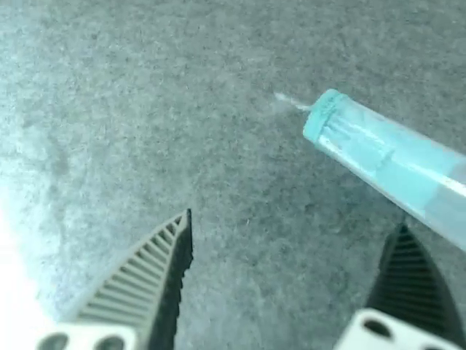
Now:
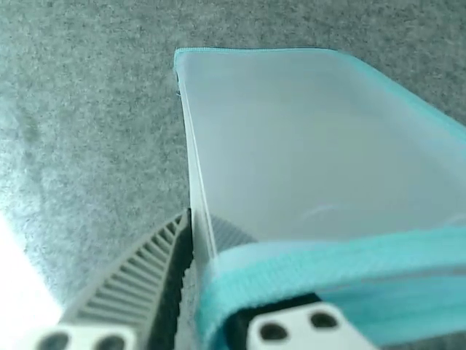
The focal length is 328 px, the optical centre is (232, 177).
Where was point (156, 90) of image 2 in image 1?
[198, 130]
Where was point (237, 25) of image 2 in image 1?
[286, 68]
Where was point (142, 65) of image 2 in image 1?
[185, 104]
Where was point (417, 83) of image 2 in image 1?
out of view
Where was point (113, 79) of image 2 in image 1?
[153, 115]
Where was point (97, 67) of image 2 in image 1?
[137, 102]
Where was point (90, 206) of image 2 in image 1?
[116, 251]
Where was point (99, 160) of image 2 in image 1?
[130, 201]
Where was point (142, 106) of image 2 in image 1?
[181, 146]
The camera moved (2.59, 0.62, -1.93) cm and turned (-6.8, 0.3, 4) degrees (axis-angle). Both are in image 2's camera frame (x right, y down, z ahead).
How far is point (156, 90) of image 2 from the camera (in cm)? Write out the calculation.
In image 1: (198, 130)
Lens distortion: small
Without the rotation = (198, 130) rotated by (6.8, -0.3, -4) degrees = (191, 92)
Disparity in x = 191 - 156 = 35 px
Pixels from centre = 191 - 232 = -41 px
Depth = (focal length * move right - pixels from centre * move ahead) / disparity = (328 * 2.59 - (-41) * (-1.93)) / 35 = (849.52 - 79.13) / 35 = 770.39 / 35 = 22.0 cm
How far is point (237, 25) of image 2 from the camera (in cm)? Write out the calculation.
In image 1: (286, 68)
Lens distortion: small
Without the rotation = (286, 68) rotated by (6.8, -0.3, -4) degrees = (277, 19)
Disparity in x = 277 - 237 = 40 px
Pixels from centre = 277 - 232 = 45 px
Depth = (focal length * move right - pixels from centre * move ahead) / disparity = (328 * 2.59 - 45 * (-1.93)) / 40 = (849.52 - (-86.85)) / 40 = 936.37 / 40 = 23.4 cm
